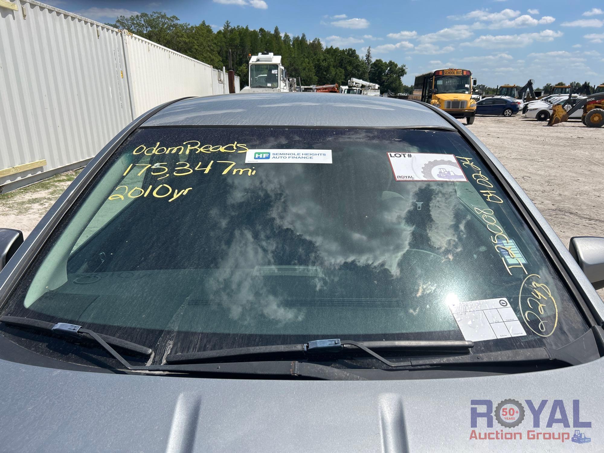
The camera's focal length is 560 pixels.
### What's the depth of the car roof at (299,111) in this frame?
213 centimetres

